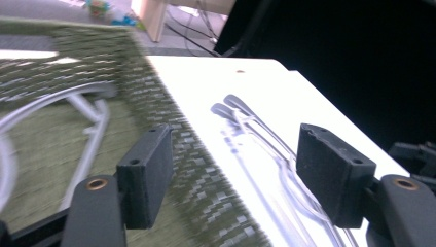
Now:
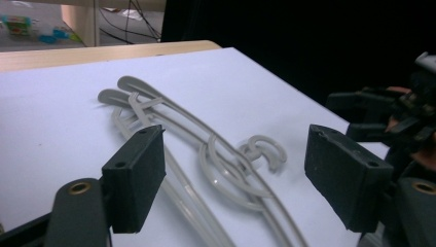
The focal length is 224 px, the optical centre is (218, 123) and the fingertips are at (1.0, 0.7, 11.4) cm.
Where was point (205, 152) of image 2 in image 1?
[286, 168]
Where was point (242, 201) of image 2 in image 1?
[310, 209]
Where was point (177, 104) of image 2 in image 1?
[264, 123]
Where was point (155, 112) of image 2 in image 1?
[250, 128]
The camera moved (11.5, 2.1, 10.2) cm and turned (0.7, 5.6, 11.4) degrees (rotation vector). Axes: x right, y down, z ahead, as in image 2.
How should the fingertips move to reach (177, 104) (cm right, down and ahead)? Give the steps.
In image 1: (264, 123)
Lens distortion: small
Without the rotation = (264, 123) rotated by (-0.7, -5.6, -11.4) degrees = (241, 119)
Parallax in x = 241 - 177 = 64 px
Pixels from centre = 241 - 218 = 23 px
Depth = (focal length * move right - pixels from centre * move ahead) / parallax = (224 * 11.5 - 23 * 10.2) / 64 = (2576 - 234.6) / 64 = 2341.4 / 64 = 36.6 cm
Right of the camera = (x - centre x) * depth / focal length = (177 - 218) * 36.6 / 224 = -6.7 cm
Down from the camera = (y - centre y) * depth / focal length = (104 - 123) * 36.6 / 224 = -3.1 cm
From the fingertips = (right, down, depth) - fingertips = (-6.7, -3.1, 36.6) - (1.0, 0.7, 11.4) = (-7.7, -3.8, 25.2) cm
Is that point where the fingertips would close? no
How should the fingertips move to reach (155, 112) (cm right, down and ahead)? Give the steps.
In image 1: (250, 128)
Lens distortion: small
Without the rotation = (250, 128) rotated by (-0.7, -5.6, -11.4) degrees = (229, 126)
Parallax in x = 229 - 155 = 74 px
Pixels from centre = 229 - 218 = 11 px
Depth = (focal length * move right - pixels from centre * move ahead) / parallax = (224 * 11.5 - 11 * 10.2) / 74 = (2576 - 112.2) / 74 = 2463.8 / 74 = 33.3 cm
Right of the camera = (x - centre x) * depth / focal length = (155 - 218) * 33.3 / 224 = -9.4 cm
Down from the camera = (y - centre y) * depth / focal length = (112 - 123) * 33.3 / 224 = -1.6 cm
From the fingertips = (right, down, depth) - fingertips = (-9.4, -1.6, 33.3) - (1.0, 0.7, 11.4) = (-10.4, -2.3, 21.9) cm
Is that point where the fingertips would close? no
